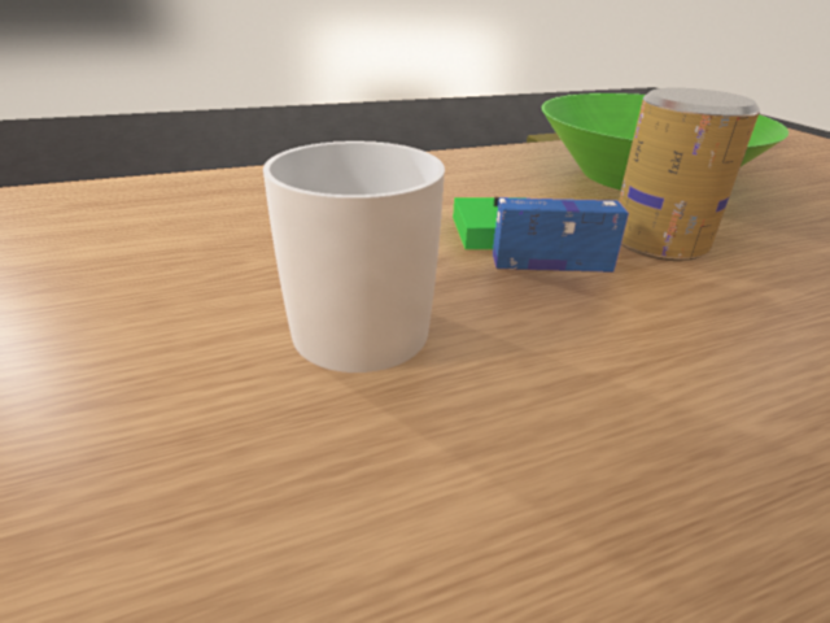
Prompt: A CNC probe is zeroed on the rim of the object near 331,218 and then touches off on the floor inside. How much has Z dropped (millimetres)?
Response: ~93 mm.

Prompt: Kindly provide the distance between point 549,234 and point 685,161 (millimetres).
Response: ~102 mm.

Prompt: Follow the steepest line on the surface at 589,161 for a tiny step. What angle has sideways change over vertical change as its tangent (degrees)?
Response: ~42°.

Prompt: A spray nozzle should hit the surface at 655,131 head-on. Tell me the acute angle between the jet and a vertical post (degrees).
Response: ~90°.

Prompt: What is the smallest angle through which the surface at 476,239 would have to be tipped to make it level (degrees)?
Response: ~90°.

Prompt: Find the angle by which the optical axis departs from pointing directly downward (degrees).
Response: ~58°.

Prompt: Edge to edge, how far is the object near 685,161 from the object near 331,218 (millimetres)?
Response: ~182 mm.

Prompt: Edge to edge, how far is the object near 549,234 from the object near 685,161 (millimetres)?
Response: ~25 mm.

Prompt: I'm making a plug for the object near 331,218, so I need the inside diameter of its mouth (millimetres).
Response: ~82 mm.

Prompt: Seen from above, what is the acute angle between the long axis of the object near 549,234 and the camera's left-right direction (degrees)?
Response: ~1°.

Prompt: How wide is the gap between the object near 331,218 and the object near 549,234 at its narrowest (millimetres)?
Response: ~77 mm.

